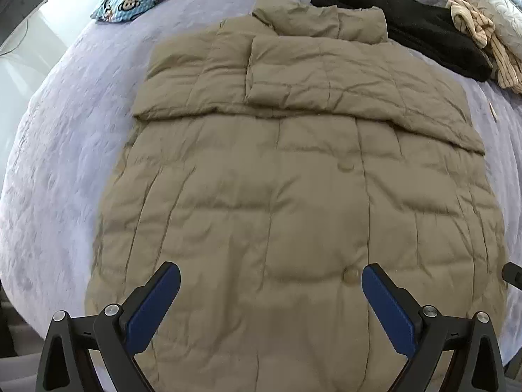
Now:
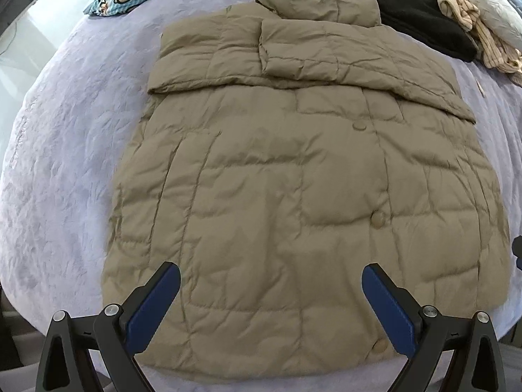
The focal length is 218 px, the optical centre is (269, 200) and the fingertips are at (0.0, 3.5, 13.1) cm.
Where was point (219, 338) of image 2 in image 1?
[182, 369]
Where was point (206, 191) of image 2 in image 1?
[175, 232]
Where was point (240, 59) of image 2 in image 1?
[224, 83]
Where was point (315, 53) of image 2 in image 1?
[306, 76]
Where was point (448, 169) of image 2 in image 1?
[445, 215]
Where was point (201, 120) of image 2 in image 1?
[178, 152]
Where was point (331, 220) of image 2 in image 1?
[295, 276]
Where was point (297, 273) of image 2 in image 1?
[256, 325]
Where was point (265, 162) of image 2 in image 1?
[233, 208]
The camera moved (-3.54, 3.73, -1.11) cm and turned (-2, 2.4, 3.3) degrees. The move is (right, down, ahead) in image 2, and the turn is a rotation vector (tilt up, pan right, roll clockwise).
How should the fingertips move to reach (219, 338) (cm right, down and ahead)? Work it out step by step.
In image 1: (182, 369)
Lens distortion: too large to triangulate
Depth ≈ 15.9 cm
Right of the camera ≈ -4.4 cm
Down from the camera ≈ 12.0 cm
From the fingertips = (right, down, depth) − fingertips = (-4.4, 12.0, 15.9) − (0.0, 3.5, 13.1) = (-4.4, 8.5, 2.8) cm
Between the fingers? no
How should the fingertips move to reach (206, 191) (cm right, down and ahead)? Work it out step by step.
In image 1: (175, 232)
Lens distortion: too large to triangulate
Depth ≈ 19.6 cm
Right of the camera ≈ -5.9 cm
Down from the camera ≈ -0.9 cm
From the fingertips = (right, down, depth) − fingertips = (-5.9, -0.9, 19.6) − (0.0, 3.5, 13.1) = (-5.9, -4.4, 6.5) cm
Between the fingers? no
